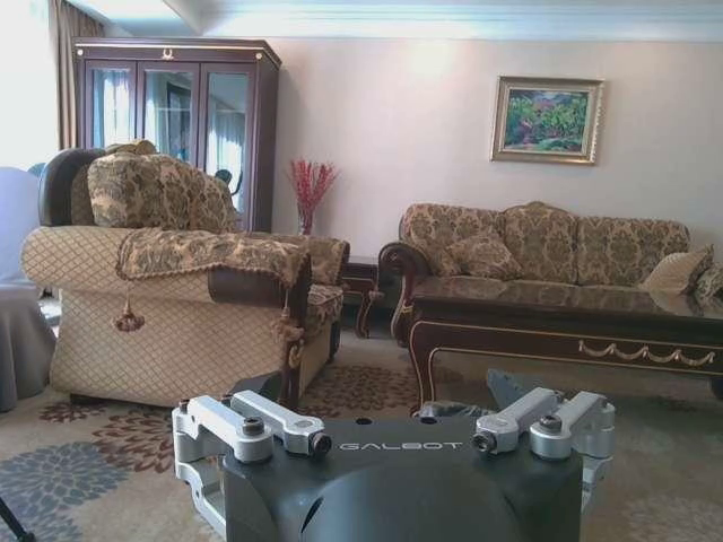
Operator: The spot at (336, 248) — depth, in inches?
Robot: The depth is 88.7 inches.
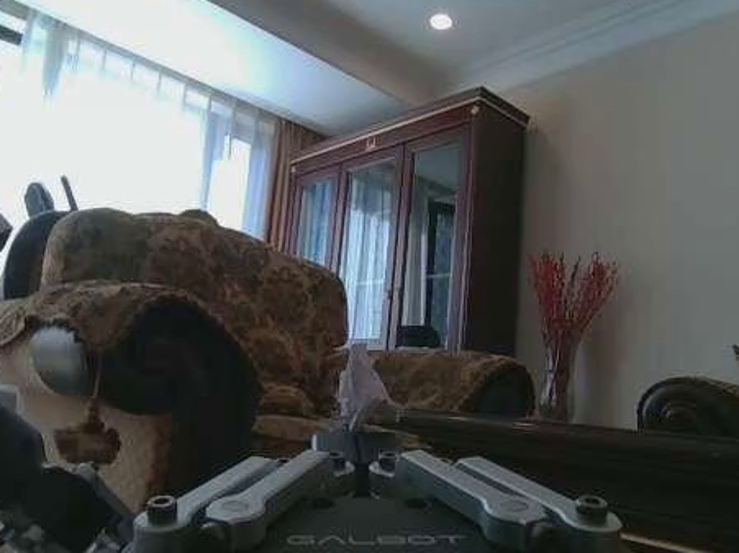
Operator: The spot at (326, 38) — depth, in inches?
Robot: The depth is 134.4 inches.
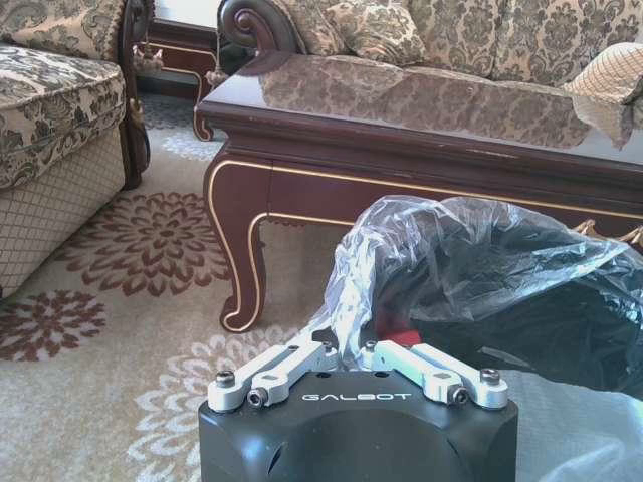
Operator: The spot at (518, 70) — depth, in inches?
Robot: The depth is 84.0 inches.
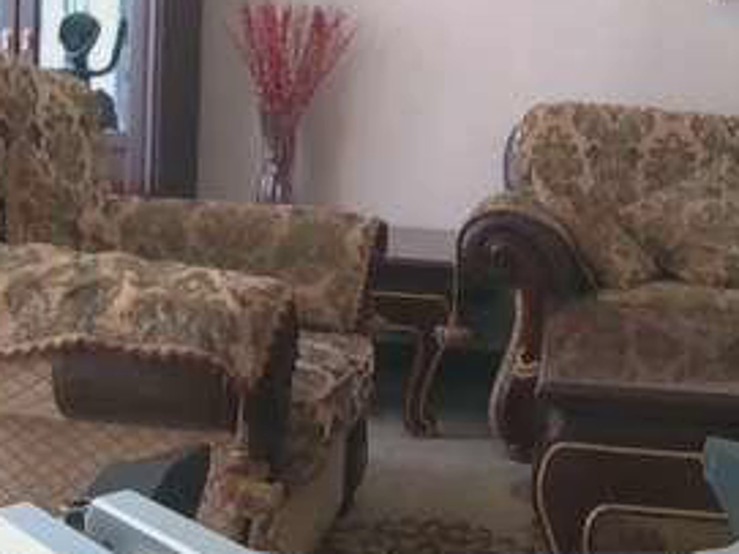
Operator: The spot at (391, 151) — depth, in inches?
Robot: The depth is 143.8 inches.
